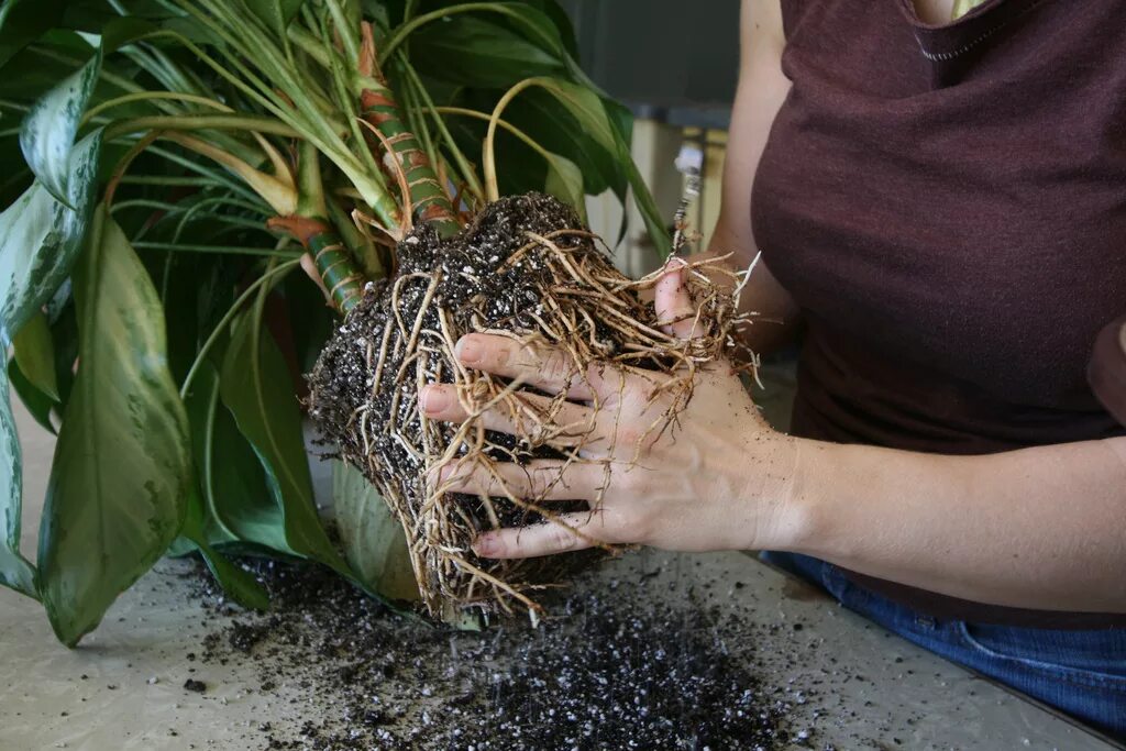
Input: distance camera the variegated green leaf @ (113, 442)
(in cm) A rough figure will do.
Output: 71
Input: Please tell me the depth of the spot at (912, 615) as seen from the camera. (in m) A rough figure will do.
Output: 0.81
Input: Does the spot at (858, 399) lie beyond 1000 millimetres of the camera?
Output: No.
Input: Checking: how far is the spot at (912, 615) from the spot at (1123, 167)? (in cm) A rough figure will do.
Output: 27
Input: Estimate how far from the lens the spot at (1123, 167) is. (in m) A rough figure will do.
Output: 0.67
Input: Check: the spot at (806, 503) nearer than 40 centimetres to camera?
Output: No.
